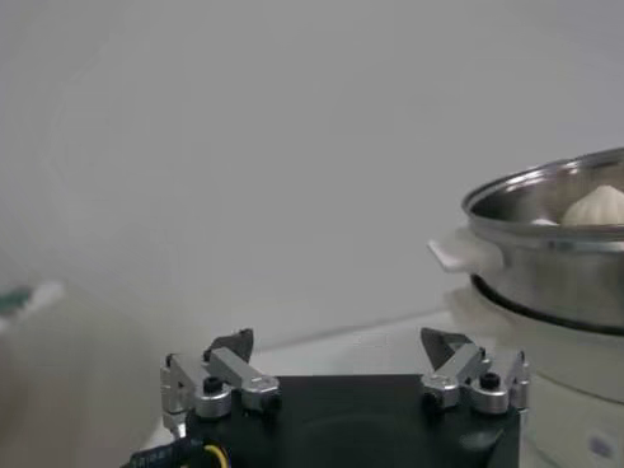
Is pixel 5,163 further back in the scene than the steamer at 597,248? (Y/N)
Y

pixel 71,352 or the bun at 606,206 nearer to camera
the bun at 606,206

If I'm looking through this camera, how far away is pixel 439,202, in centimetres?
around 65.0 centimetres

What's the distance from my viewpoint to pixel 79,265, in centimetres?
around 69.6 centimetres

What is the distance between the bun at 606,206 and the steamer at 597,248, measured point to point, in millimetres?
around 176 millimetres

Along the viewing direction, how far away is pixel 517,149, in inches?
around 24.6 inches

